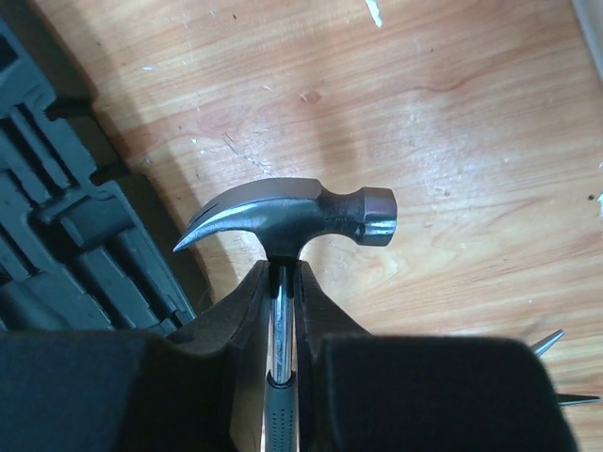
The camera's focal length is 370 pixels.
[request] At what distance from the camera does the surface at 527,332 appear?
1) 19.6 cm 2) 12.0 cm
[reply] 1
[request] Estimate depth: the surface at 163,30.
1) 55.3 cm 2) 30.8 cm 3) 17.2 cm
[reply] 3
[request] the surface at 428,153 further than 24 cm from cam
1) Yes 2) No
[reply] 2
[request] Range to the surface at 540,47?
1) 71.4 cm 2) 155.4 cm 3) 15.1 cm 4) 32.8 cm
[reply] 3
